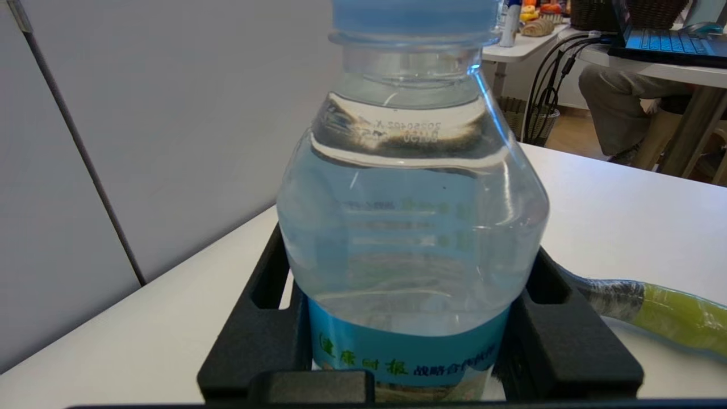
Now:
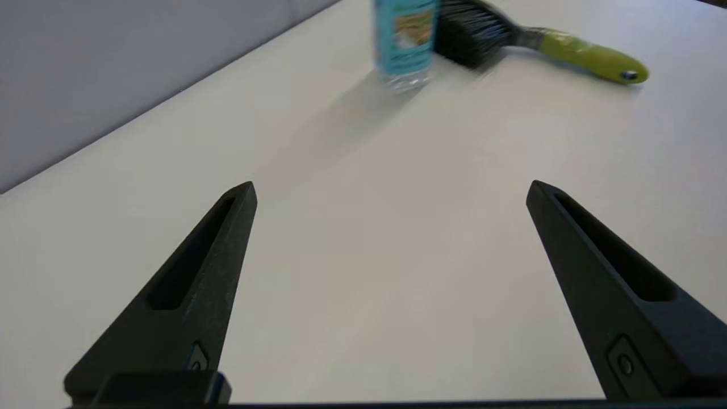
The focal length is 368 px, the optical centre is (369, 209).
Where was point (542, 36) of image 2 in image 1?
[638, 302]
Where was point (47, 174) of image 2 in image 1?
out of view
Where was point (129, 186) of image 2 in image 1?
out of view
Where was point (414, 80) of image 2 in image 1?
out of view
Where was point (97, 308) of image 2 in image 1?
out of view
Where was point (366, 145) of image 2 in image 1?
out of view
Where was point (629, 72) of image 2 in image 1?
out of view
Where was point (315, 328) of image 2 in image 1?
out of view
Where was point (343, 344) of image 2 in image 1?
out of view
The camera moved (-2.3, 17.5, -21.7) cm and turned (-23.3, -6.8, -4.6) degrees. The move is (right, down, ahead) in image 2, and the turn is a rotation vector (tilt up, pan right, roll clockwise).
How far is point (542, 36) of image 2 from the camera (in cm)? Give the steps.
Same point in image 1: (638, 302)
Lens distortion: small
With the camera's turn undone = (638, 302) rotated by (23.3, 6.8, 4.6) degrees = (698, 176)
Parallax in x = 698 - 542 = 156 px
Pixels from centre = 698 - 369 = 329 px
Depth = (focal length · move right - pixels from centre · move ahead) / parallax = (368 · (-2.3) - 329 · (-21.7)) / 156 = (-846.4 - (-7139.3)) / 156 = 6292.9 / 156 = 40.3 cm
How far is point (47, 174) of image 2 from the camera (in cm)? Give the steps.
Same point in image 1: out of view, so can't triangulate
Depth by eye ≈ 35.3 cm
